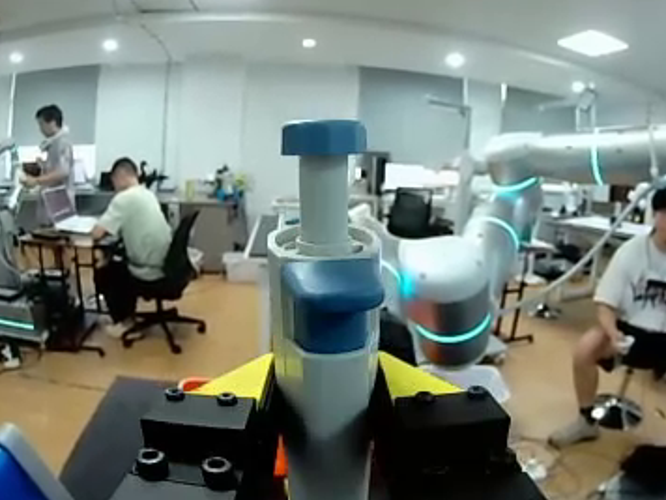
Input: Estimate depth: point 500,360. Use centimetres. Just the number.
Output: 239.3
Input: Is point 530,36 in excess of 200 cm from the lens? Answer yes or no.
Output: yes
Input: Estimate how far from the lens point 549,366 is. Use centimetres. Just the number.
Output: 227.8
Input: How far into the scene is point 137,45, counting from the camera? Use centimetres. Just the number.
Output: 381.5
